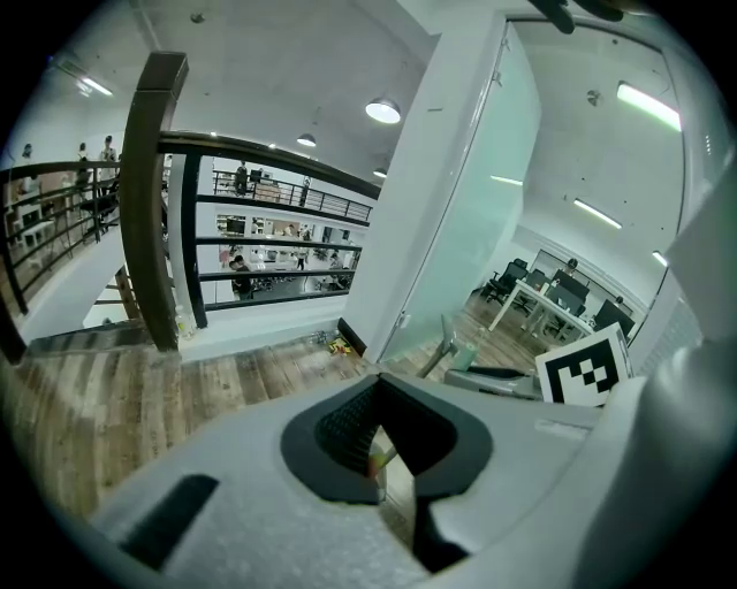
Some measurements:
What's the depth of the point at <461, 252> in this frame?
approx. 94.4 cm

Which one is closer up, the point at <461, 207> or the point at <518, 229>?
the point at <461, 207>

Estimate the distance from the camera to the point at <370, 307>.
approx. 100.8 cm

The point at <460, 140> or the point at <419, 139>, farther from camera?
the point at <419, 139>

